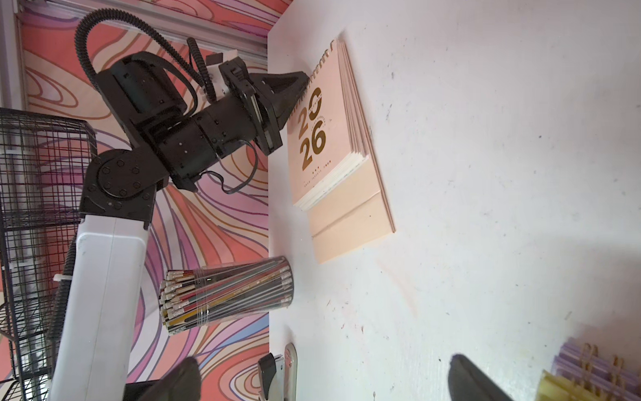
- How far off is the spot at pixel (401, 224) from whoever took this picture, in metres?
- 0.250 m, roughly.
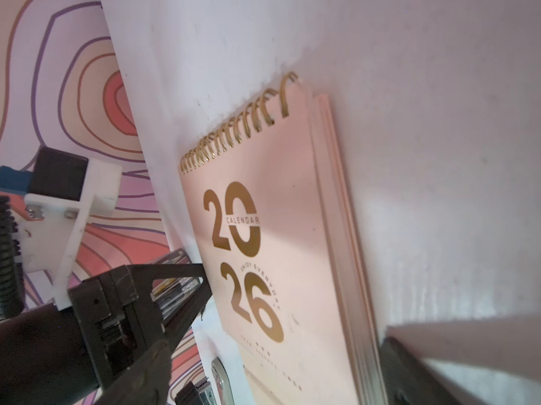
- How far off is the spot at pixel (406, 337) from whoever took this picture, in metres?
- 0.085 m, roughly.
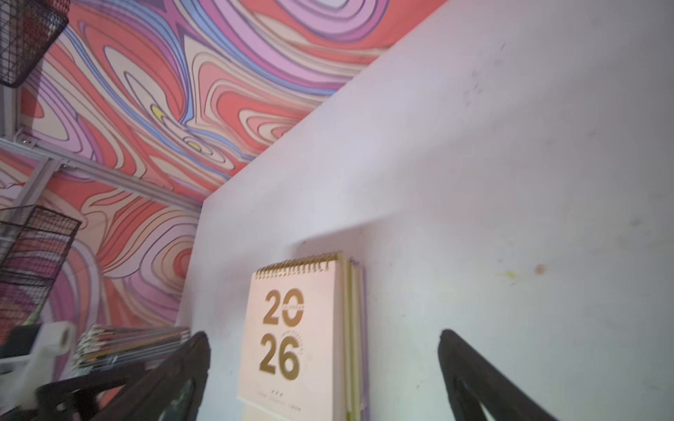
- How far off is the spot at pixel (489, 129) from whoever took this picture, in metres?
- 0.266 m, roughly.
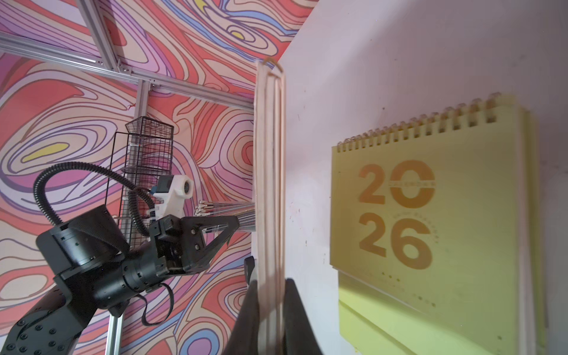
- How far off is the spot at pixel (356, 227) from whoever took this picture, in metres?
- 0.206 m, roughly.
